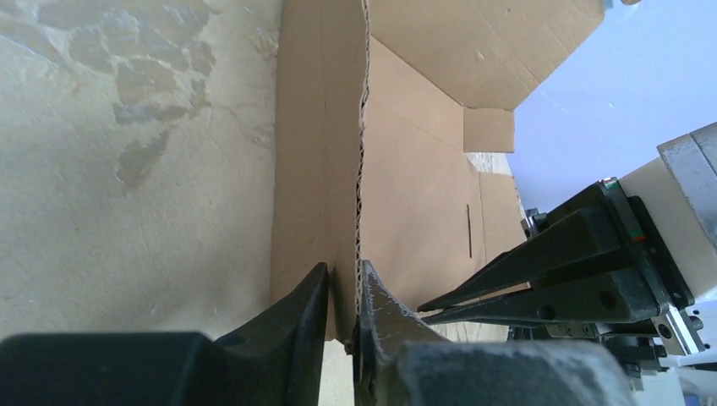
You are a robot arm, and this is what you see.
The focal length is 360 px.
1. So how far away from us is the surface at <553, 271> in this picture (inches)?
It's about 7.2 inches away.
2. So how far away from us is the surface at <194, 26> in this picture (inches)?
It's about 7.6 inches away.
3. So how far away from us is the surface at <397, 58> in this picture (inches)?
It's about 13.8 inches away.
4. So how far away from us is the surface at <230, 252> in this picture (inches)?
It's about 7.2 inches away.
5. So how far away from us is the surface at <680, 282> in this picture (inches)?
It's about 5.9 inches away.
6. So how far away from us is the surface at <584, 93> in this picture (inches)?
It's about 23.6 inches away.
